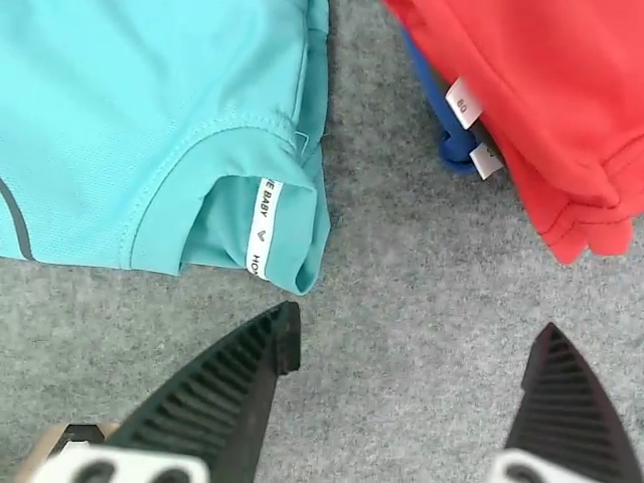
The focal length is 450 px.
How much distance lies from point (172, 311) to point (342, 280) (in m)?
0.085

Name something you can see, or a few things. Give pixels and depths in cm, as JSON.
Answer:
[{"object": "long white label", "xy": [259, 228], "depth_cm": 19.7}, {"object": "blue shirt", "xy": [449, 146], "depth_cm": 20.0}, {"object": "red shirt", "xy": [543, 92], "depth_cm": 15.4}, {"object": "teal shirt", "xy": [122, 120], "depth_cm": 19.9}]

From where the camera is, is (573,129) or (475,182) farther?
(475,182)

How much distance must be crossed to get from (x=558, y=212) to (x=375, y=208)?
81mm

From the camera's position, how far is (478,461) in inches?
10.42

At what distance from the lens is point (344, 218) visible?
0.731ft

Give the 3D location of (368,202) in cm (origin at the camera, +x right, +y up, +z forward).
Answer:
(1.8, 1.9, 22.3)

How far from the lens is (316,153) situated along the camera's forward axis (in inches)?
8.32

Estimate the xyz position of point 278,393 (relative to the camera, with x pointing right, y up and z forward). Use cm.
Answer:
(-2.8, -8.0, 23.8)

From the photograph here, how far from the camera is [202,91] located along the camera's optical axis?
197 millimetres

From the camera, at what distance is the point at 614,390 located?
0.879ft

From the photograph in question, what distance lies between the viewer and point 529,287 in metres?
0.246

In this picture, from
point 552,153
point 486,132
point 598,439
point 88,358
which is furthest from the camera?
point 88,358

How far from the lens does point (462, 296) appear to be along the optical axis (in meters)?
0.241

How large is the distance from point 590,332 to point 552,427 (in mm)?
202

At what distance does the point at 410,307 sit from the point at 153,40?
0.174m

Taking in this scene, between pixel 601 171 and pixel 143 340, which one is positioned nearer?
pixel 601 171

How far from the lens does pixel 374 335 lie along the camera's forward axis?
23.9 cm
